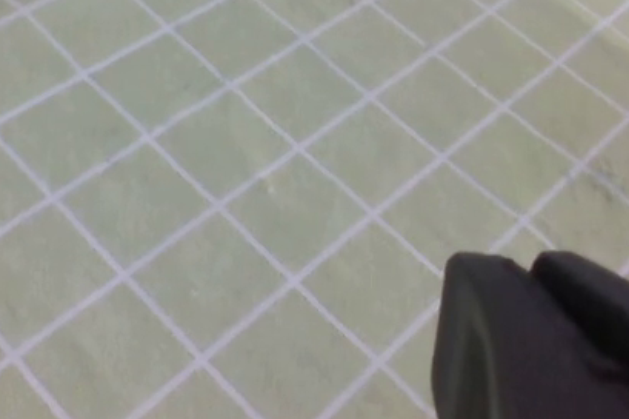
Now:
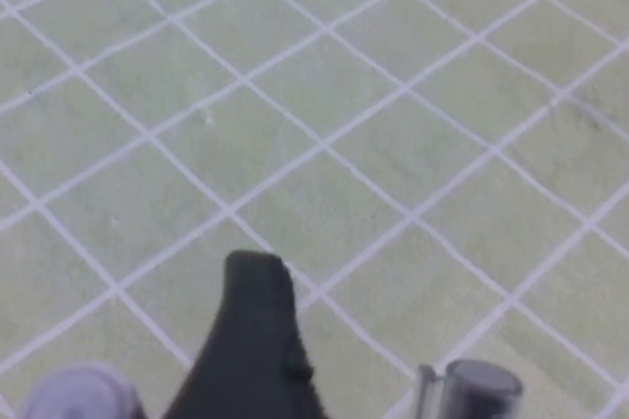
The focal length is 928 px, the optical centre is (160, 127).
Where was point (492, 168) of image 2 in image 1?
[522, 239]
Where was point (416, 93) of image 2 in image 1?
[452, 163]
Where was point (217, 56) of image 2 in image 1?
[273, 124]
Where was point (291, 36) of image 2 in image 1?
[338, 104]
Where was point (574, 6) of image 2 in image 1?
[587, 77]
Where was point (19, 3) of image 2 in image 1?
[89, 67]
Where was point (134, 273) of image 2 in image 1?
[216, 344]
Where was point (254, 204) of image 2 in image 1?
[316, 274]
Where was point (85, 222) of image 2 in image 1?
[168, 293]
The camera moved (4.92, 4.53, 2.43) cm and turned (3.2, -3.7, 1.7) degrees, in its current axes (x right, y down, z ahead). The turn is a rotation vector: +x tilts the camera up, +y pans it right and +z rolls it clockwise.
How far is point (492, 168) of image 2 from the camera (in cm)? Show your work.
In image 1: (522, 239)
Lens distortion: small
With the camera's turn undone = (522, 239) rotated by (-3.2, 3.7, -1.7) degrees = (600, 284)
Parallax in y = 284 - 168 = 116 px
Pixels from centre = 284 - 127 = 157 px
Depth = (focal length * move down - pixels from centre * move ahead) / parallax = (928 * 4.53 - 157 * 2.43) / 116 = (4203.84 - 381.51) / 116 = 3822.33 / 116 = 33.0 cm
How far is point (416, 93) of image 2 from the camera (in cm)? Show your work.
In image 1: (452, 163)
Lens distortion: small
With the camera's turn undone = (452, 163) rotated by (-3.2, 3.7, -1.7) degrees = (522, 207)
Parallax in y = 207 - 93 = 114 px
Pixels from centre = 207 - 127 = 80 px
Depth = (focal length * move down - pixels from centre * move ahead) / parallax = (928 * 4.53 - 80 * 2.43) / 114 = (4203.84 - 194.4) / 114 = 4009.44 / 114 = 35.2 cm
